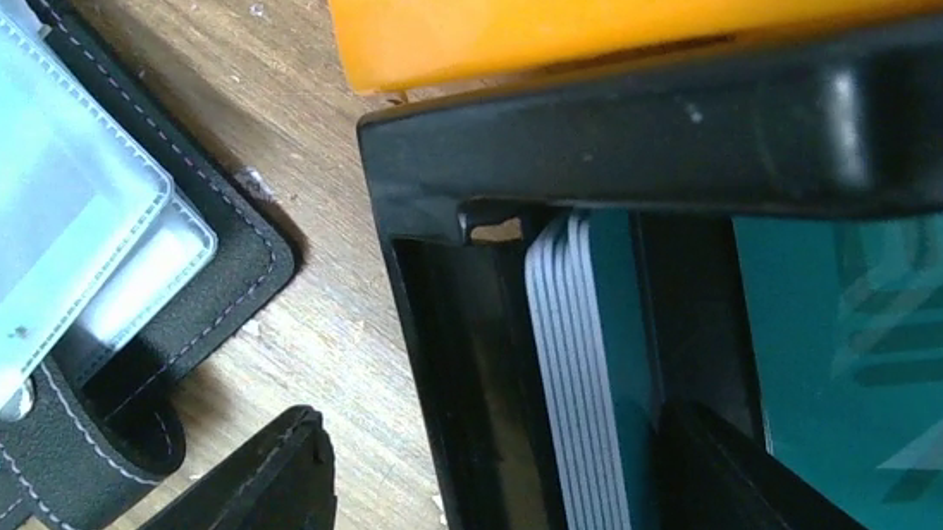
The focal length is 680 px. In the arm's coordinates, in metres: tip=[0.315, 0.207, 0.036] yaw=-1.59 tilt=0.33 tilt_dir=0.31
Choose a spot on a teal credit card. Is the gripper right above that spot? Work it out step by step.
Teal credit card: pixel (897, 336)
Spot straight below the gripper: (496, 440)
Error right in the picture ≈ 0.061 m
Error up in the picture ≈ 0.011 m
Picture right, in the arm's axes = (cos(yaw), sin(yaw)) = (cos(-1.59), sin(-1.59)) = (-0.019, -1.000)
Picture up, in the arm's axes = (-sin(yaw), cos(yaw)) = (1.000, -0.019)
Move = error right * picture right + error up * picture up = 0.061 * (-0.019, -1.000) + 0.011 * (1.000, -0.019) = (0.010, -0.061) m
Target = tip + move = (0.315, 0.207) + (0.010, -0.061) = (0.325, 0.146) m
Length of the move = sqrt(0.010^2 + (-0.061)^2) = 0.062 m
Lined up (within 0.02 m)? 0.062 >= 0.02, so no
